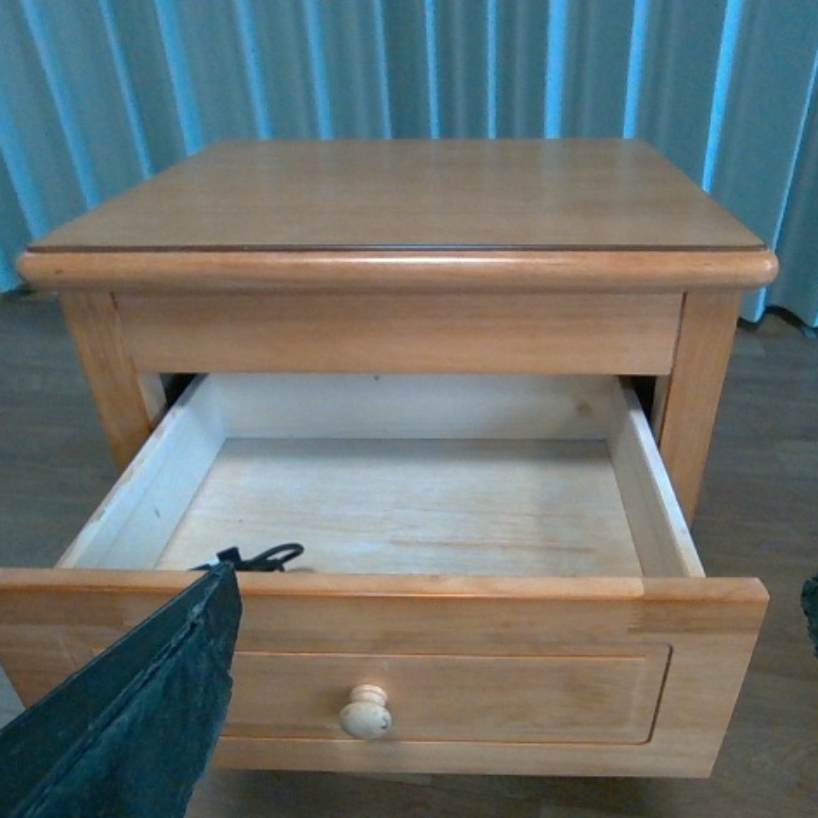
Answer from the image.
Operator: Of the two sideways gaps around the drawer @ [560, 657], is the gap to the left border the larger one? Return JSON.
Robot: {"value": "yes"}
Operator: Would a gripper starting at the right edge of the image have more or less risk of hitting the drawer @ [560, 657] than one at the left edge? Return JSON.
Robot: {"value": "more"}
